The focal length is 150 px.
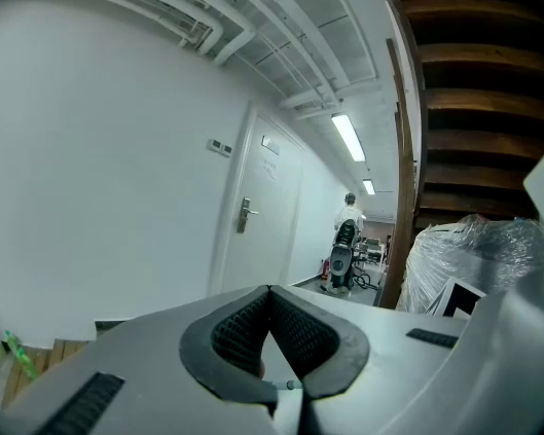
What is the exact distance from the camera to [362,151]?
2.30 metres

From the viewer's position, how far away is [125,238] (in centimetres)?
82.2

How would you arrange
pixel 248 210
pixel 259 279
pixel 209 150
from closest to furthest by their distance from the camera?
pixel 209 150
pixel 248 210
pixel 259 279

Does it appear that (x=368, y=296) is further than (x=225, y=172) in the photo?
Yes

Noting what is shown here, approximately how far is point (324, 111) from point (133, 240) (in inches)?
94.26

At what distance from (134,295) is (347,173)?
194.07 inches

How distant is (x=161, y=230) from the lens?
3.338 feet

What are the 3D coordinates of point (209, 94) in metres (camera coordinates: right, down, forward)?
(-0.565, -1.121, 1.116)

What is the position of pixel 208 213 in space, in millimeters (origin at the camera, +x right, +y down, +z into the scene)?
(-558, -34, 1298)

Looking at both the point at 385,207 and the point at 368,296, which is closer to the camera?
the point at 368,296

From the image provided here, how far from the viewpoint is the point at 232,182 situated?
143.8cm

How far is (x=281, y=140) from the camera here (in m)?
1.90

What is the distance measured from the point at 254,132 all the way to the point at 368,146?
2474mm

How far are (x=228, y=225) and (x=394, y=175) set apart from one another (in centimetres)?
435.8

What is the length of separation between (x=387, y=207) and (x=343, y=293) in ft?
11.58

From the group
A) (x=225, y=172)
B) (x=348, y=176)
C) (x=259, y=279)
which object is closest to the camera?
(x=225, y=172)

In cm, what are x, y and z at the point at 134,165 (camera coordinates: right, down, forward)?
(-94.1, -35.4, 81.4)

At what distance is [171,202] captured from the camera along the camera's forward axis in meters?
1.05

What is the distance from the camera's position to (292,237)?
2294 mm

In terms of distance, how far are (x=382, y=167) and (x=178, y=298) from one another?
4.59m

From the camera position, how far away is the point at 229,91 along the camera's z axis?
125.8 centimetres

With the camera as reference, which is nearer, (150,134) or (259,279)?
(150,134)

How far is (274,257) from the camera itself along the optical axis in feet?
6.74
